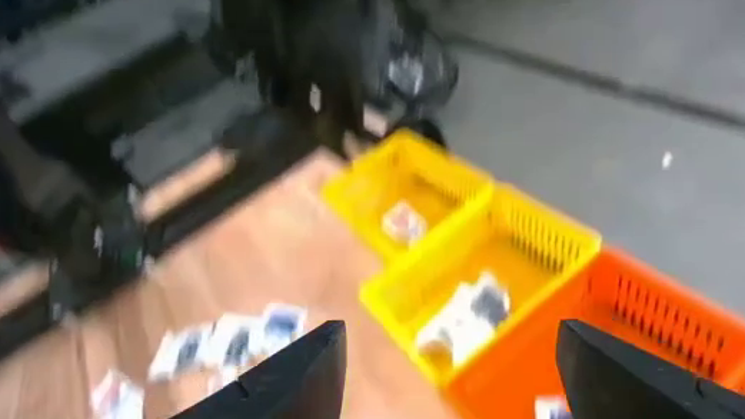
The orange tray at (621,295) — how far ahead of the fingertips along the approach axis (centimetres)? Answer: 20.0 centimetres
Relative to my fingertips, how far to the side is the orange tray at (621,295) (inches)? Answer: right: 5.2 inches
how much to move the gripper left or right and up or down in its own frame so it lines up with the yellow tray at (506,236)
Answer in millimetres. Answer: right: 70 millimetres, down: 73 millimetres
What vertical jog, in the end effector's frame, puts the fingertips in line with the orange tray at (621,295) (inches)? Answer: down: 3.3 inches
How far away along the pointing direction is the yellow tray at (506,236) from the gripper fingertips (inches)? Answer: 11.9 inches
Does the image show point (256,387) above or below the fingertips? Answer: below
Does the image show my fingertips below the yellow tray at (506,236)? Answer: yes
